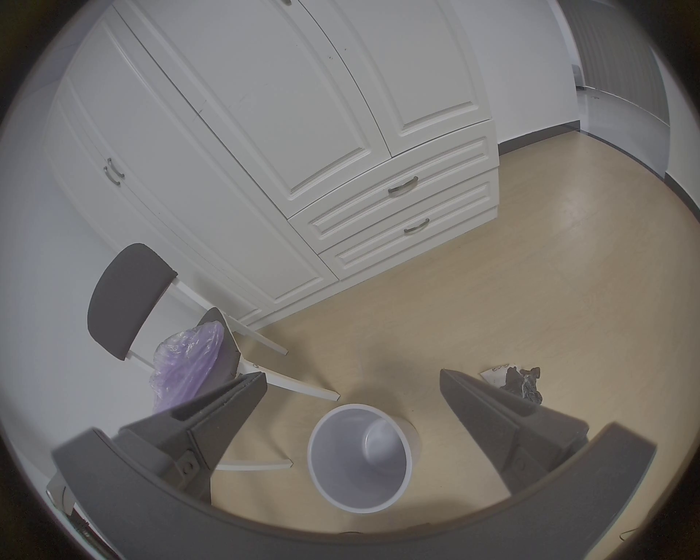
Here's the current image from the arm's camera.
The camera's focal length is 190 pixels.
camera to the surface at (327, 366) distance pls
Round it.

72 centimetres

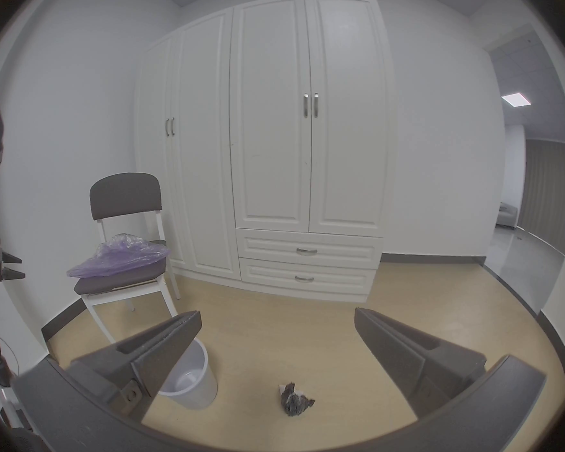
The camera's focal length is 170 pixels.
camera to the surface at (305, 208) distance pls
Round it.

81 centimetres

